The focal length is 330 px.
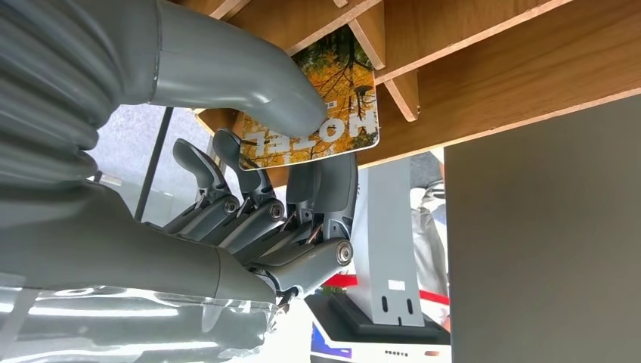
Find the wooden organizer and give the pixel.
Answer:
[491,76]

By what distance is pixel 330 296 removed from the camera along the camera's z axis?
1180mm

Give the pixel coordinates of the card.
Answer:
(325,114)
